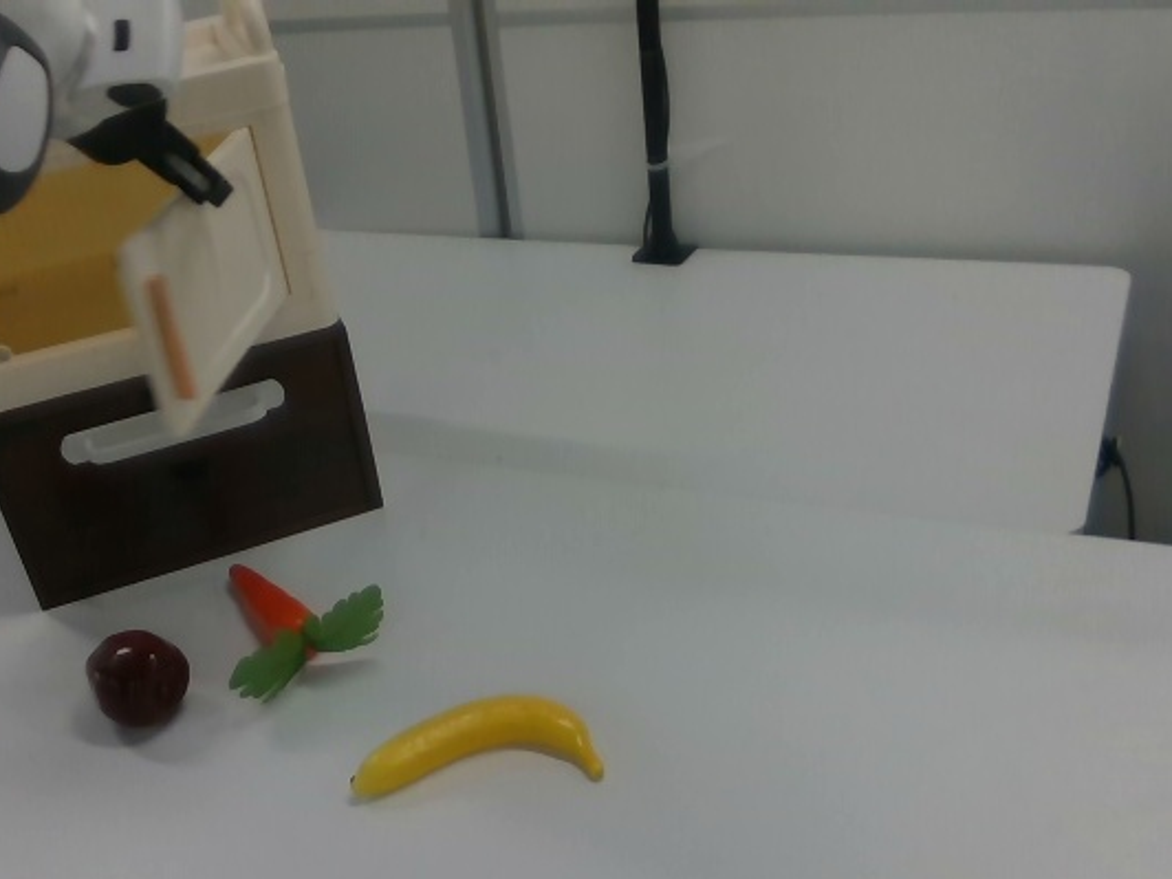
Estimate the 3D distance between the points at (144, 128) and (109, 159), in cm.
3.5
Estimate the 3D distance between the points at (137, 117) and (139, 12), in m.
0.077
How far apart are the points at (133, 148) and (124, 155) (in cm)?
0.8
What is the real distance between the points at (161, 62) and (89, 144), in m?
0.095
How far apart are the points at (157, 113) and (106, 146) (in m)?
0.042
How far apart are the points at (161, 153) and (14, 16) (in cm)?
16.9
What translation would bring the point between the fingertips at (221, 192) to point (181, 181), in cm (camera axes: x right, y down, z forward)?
-1.7, 0.7, -6.1
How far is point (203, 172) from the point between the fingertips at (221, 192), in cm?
10.7
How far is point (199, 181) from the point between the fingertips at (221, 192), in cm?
10.8
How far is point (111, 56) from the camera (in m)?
0.839
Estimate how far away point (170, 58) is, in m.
0.843
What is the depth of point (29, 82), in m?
0.772
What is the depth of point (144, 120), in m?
0.907
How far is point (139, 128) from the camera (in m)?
0.908
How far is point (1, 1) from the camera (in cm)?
76.6
